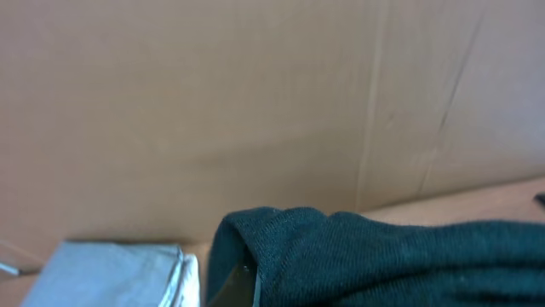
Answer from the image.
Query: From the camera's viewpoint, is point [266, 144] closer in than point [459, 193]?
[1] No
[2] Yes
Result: [2]
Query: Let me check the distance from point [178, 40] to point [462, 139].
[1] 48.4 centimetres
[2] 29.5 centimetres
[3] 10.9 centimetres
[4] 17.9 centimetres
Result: [1]
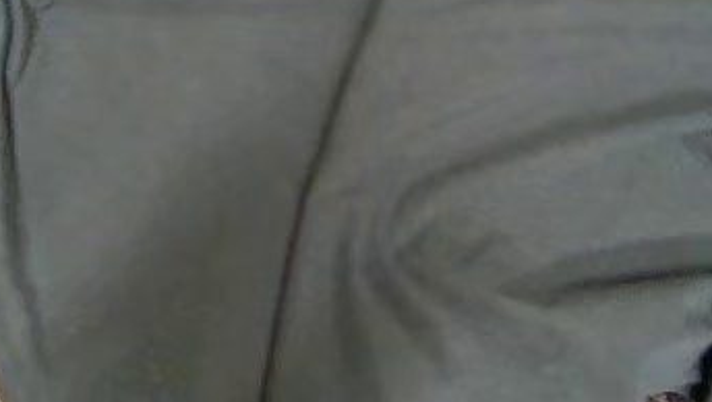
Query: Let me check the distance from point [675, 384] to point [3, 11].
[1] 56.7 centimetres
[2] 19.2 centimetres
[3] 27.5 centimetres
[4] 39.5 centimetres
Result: [4]
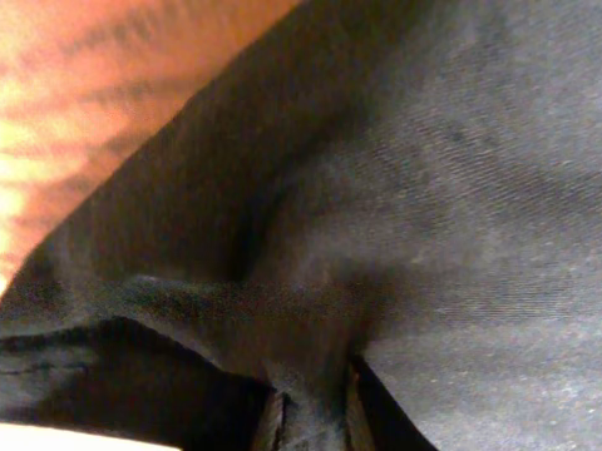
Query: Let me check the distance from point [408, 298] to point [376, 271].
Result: 1.0 centimetres.
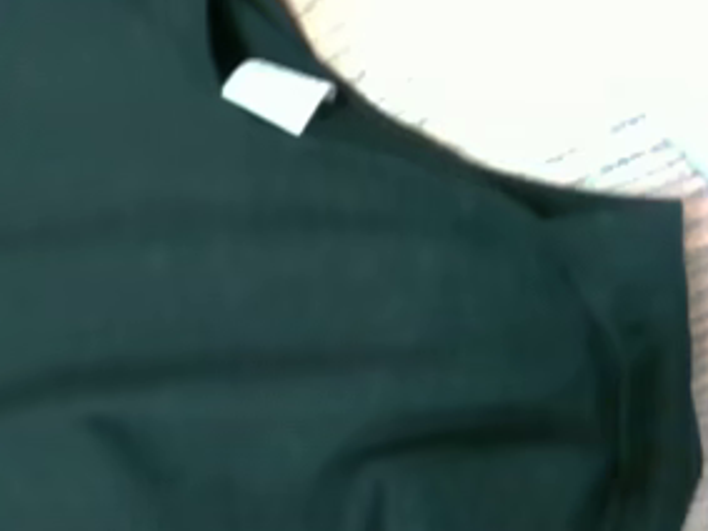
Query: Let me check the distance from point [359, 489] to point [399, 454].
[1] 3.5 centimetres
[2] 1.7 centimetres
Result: [2]
